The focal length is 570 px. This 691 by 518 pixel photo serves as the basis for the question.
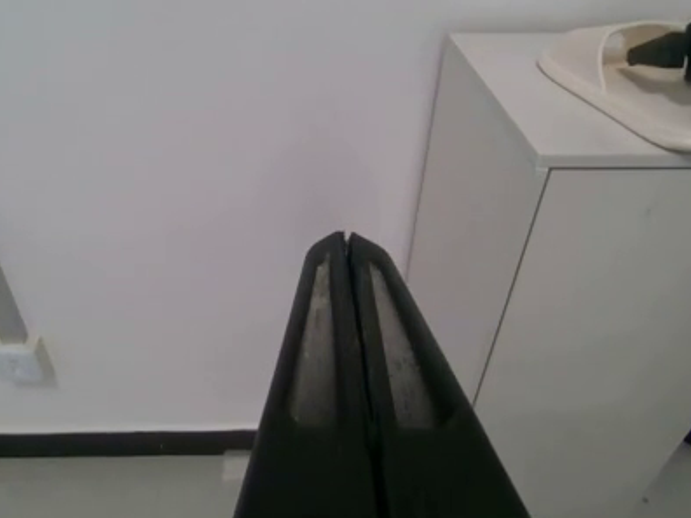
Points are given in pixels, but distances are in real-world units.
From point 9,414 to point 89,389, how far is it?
0.137 m

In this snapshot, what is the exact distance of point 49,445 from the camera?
0.824 meters

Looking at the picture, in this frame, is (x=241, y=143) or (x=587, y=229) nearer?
(x=587, y=229)

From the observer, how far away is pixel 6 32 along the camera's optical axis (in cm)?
50.1

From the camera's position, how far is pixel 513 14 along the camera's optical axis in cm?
55.5

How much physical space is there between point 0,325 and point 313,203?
1.387 feet

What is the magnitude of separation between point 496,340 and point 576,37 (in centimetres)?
23.7

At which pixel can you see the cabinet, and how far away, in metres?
(618, 306), 0.429 metres

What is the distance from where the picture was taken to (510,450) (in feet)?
1.775

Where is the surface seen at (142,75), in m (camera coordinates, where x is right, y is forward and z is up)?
(-0.198, 0.539, 0.178)

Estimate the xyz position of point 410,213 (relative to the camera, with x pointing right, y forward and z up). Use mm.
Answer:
(73, 665, 52)

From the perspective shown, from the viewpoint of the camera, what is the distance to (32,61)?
51.7 centimetres

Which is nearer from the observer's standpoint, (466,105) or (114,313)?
(466,105)

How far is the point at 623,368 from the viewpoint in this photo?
0.481 meters

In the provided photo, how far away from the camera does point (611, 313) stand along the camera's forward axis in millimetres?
434

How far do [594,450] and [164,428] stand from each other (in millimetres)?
593

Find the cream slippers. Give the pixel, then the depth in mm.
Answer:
(651, 100), 375 mm

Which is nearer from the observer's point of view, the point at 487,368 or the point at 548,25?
the point at 487,368

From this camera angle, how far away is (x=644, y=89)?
386 millimetres
